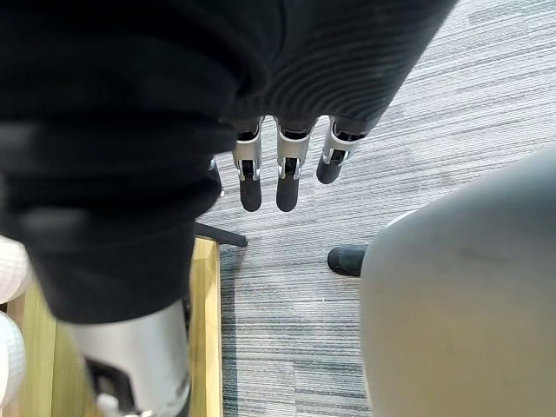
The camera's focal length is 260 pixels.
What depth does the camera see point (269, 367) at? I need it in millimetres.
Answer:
574 millimetres
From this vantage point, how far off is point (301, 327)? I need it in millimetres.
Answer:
561 millimetres
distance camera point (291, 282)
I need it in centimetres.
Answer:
58.5 centimetres
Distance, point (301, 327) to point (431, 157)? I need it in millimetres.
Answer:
435 millimetres
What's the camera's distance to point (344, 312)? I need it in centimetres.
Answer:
53.3 centimetres
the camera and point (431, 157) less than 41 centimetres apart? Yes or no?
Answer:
no
